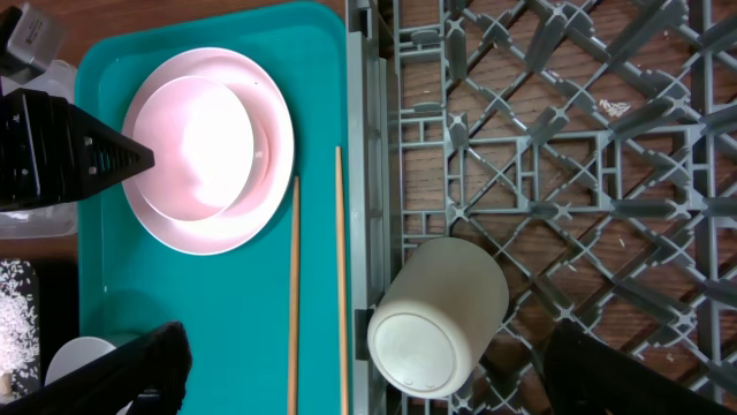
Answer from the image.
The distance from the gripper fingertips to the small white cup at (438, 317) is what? 9.5 cm
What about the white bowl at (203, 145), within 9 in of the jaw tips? no
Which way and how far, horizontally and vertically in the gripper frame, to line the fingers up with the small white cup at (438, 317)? right by 3.5 cm and down by 5.3 cm
